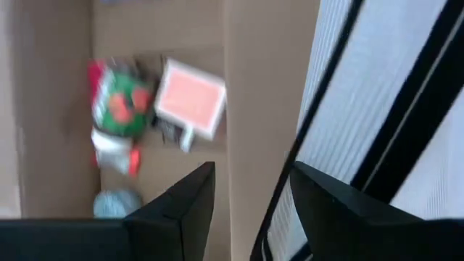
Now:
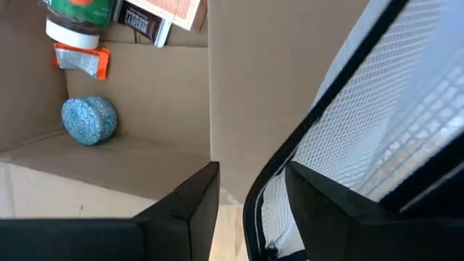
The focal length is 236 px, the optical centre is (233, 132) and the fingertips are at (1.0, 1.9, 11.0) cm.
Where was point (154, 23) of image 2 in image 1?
[180, 132]
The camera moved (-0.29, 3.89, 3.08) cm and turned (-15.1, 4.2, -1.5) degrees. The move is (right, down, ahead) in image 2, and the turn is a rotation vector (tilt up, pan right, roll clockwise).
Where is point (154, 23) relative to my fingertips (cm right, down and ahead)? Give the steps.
Match in image 1: (180, 132)
Lens distortion: small
Corrected for the turn = (180, 132) rotated by (15.1, -4.2, 1.5) degrees = (160, 66)
Parallax in y = 66 − 23 = 43 px
Pixels from centre = 66 − 132 = -66 px
Depth = (focal length × move down − pixels from centre × move ahead) ÷ parallax = (236 × 3.89 − (-66) × 3.08) ÷ 43 = (918.04 − (-203.28)) ÷ 43 = 1121.32 ÷ 43 = 26.1 cm
Right of the camera ≈ -8.8 cm
Down from the camera ≈ -12.2 cm
From the fingertips = (right, down, depth) − fingertips = (-8.8, -12.2, 26.1) − (1.0, 1.9, 11.0) = (-9.8, -14.1, 15.1) cm
If I closed now, would that point be between the fingertips? no
